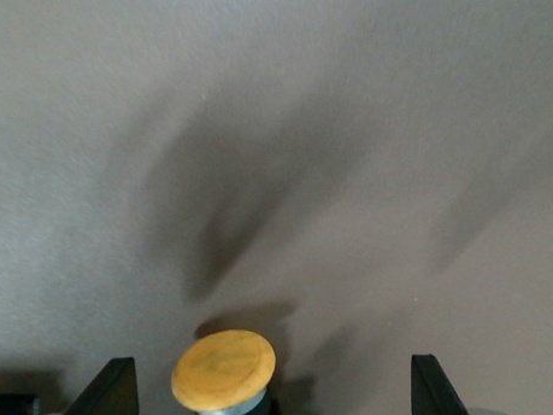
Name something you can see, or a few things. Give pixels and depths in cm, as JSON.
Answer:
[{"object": "yellow-capped button", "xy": [225, 381], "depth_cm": 17.2}]

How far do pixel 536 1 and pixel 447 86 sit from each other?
0.140 feet

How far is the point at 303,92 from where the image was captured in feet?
0.54

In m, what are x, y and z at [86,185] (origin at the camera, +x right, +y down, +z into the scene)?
(-0.067, -0.008, 0.169)

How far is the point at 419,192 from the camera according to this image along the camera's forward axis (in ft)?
0.59

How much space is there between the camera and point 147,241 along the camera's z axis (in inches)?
7.02

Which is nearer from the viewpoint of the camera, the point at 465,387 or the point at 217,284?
the point at 217,284

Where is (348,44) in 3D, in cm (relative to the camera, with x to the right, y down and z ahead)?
(2.5, -5.7, 15.9)

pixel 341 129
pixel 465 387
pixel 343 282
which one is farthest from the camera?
pixel 465 387

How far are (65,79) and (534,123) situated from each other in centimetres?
17.0

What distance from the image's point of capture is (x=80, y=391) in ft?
0.65

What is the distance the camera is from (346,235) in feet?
0.60

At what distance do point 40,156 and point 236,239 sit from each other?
0.07 meters

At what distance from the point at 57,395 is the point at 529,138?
0.22 metres

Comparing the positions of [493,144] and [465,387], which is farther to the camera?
[465,387]

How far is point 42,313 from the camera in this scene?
18.5 cm

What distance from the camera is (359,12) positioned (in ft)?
0.51

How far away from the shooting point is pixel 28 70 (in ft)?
0.51
